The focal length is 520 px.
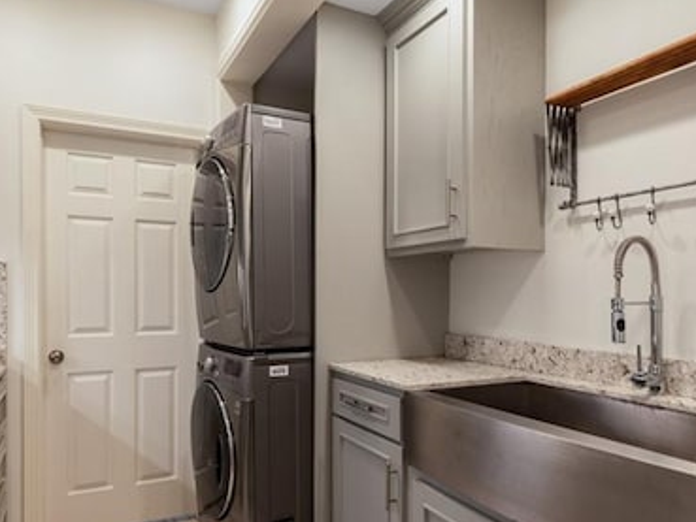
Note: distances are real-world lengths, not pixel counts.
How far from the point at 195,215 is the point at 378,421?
49.0 inches

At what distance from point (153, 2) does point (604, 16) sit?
199cm

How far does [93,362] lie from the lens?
7.76 ft

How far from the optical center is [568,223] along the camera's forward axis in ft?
6.63

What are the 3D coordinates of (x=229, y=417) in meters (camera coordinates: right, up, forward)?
(-0.48, -0.63, 1.97)

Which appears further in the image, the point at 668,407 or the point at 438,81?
the point at 438,81

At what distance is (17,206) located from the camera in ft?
7.17

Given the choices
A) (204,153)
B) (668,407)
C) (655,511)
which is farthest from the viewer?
(204,153)

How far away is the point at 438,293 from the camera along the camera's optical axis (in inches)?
95.8

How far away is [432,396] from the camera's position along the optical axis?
5.25 feet

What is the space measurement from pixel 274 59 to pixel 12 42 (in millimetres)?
1182

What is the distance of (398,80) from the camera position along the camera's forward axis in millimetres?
2250

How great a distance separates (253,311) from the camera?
189 centimetres

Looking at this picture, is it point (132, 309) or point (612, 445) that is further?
point (132, 309)

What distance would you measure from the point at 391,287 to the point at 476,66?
0.91m

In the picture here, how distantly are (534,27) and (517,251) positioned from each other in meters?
0.86

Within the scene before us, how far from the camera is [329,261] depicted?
2.10 metres

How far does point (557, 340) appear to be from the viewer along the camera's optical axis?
2.00 m

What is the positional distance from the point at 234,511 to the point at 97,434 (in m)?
0.91

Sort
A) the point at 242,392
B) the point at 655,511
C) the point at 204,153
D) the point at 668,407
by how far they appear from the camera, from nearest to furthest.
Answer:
the point at 655,511, the point at 668,407, the point at 242,392, the point at 204,153

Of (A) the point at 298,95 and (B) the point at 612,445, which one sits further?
(A) the point at 298,95

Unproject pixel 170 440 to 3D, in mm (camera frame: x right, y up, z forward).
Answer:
(-925, -931, 2528)

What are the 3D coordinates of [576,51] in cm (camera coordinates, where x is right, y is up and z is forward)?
(82, 76, 205)
